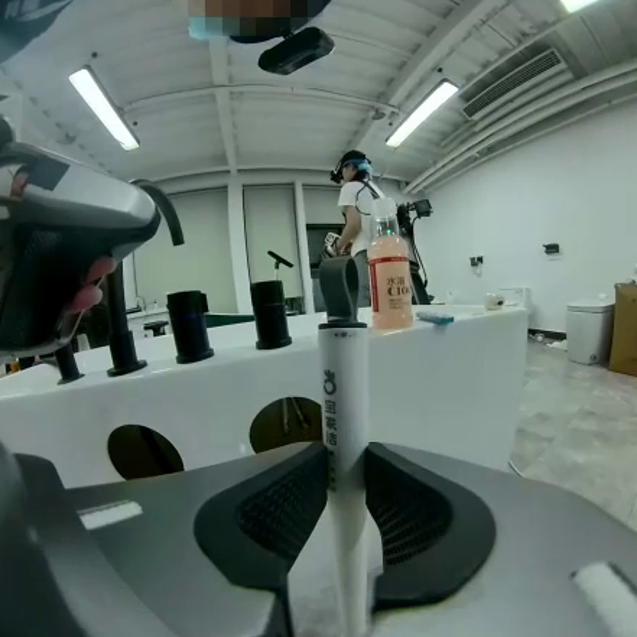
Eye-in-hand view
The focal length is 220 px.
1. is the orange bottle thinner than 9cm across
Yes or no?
yes
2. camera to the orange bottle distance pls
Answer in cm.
28.2cm
